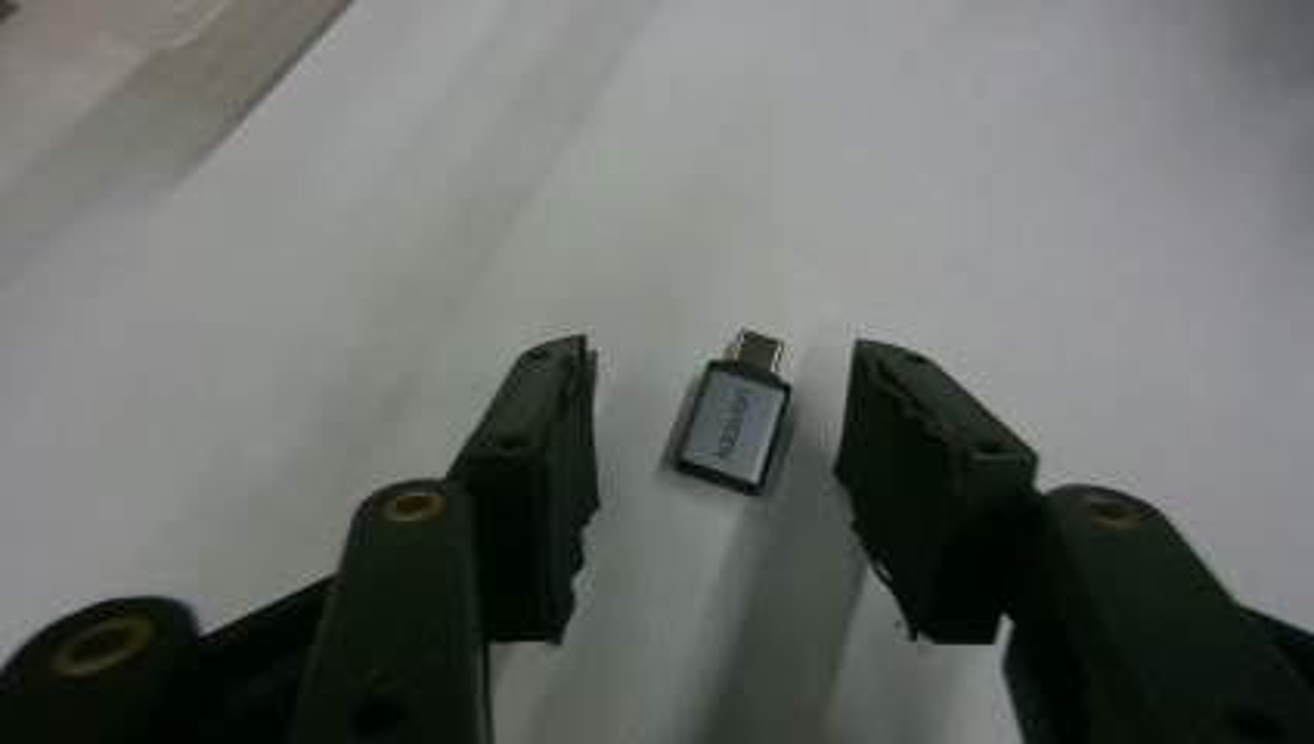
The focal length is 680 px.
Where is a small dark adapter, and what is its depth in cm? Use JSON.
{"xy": [726, 441], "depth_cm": 10.4}
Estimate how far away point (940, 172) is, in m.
0.135
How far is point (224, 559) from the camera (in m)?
0.101
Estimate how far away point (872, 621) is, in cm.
9.9
